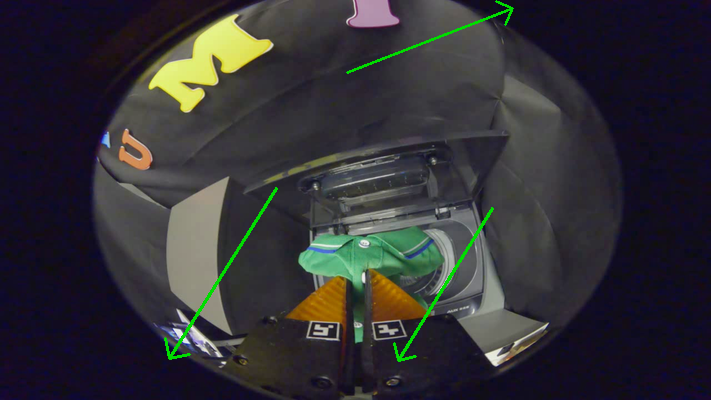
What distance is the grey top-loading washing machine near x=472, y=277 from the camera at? 11.1 in
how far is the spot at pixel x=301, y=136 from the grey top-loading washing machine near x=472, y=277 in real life 28.4 in
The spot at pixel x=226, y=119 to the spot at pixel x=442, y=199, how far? 26.3 in
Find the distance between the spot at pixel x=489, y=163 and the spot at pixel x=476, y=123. 16.1 in
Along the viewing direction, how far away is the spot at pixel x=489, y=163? 8.0 in
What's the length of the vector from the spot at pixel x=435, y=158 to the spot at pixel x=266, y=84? 19.2 in
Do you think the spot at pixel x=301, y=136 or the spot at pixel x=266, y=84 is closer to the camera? the spot at pixel x=266, y=84
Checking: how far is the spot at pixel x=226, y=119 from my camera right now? 15.3 in
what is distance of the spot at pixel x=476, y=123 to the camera 17.9 in
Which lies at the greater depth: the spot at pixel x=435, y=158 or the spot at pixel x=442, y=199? the spot at pixel x=442, y=199
